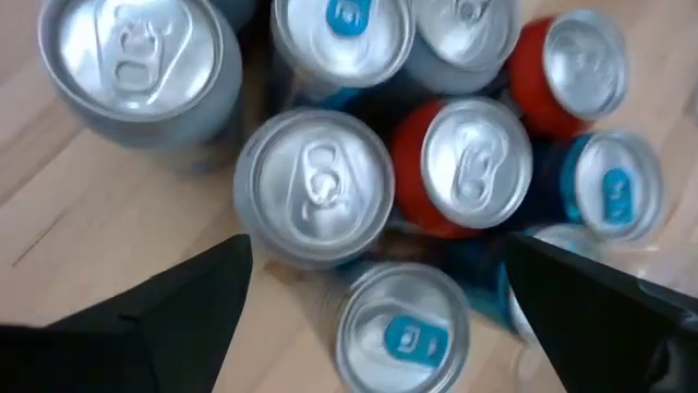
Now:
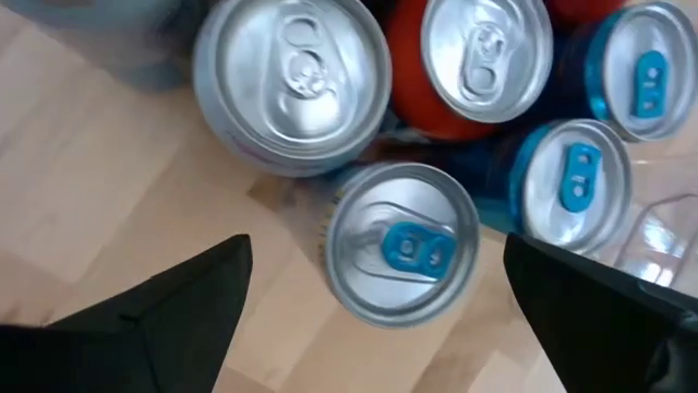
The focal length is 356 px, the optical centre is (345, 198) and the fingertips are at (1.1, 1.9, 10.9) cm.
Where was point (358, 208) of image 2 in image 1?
[365, 303]
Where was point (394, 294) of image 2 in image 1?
[395, 381]
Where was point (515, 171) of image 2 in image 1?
[503, 269]
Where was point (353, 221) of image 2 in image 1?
[361, 314]
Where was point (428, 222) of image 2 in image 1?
[425, 317]
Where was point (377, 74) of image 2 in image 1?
[383, 189]
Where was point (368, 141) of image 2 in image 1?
[373, 241]
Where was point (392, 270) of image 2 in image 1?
[393, 359]
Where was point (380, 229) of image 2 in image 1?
[383, 323]
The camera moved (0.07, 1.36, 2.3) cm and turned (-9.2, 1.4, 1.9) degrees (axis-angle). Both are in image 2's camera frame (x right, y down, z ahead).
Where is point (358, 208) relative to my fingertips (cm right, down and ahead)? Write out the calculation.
Match in image 1: (365, 303)
Lens distortion: small
Without the rotation = (365, 303) rotated by (9.2, -1.4, -1.9) degrees = (358, 243)
Parallax in y = 243 - 208 = 35 px
Pixels from centre = 243 - 198 = 45 px
Depth = (focal length * move down - pixels from centre * move ahead) / parallax = (356 * 1.36 - 45 * 2.3) / 35 = (484.16 - 103.5) / 35 = 380.66 / 35 = 10.9 cm
Right of the camera = (x - centre x) * depth / focal length = (358 - 345) * 10.9 / 356 = 0.4 cm
Down from the camera = (y - centre y) * depth / focal length = (208 - 198) * 10.9 / 356 = 0.3 cm
Offset = (right, down, depth) - fingertips = (0.4, 0.3, 10.9) - (1.1, 1.9, 10.9) = (-0.7, -1.6, 0.0) cm
Between the fingers? maybe
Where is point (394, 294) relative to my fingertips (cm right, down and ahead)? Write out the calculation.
Match in image 1: (395, 381)
Lens distortion: small, but the parallax is too slight for a reliable depth
Depth by eye ~ 11.2 cm
Right of the camera = (x - centre x) * depth / focal length = (394 - 345) * 11.2 / 356 = 1.5 cm
Down from the camera = (y - centre y) * depth / focal length = (294 - 198) * 11.2 / 356 = 3.0 cm
Offset = (right, down, depth) - fingertips = (1.5, 3.0, 11.2) - (1.1, 1.9, 10.9) = (0.4, 1.1, 0.3) cm
Between the fingers? maybe
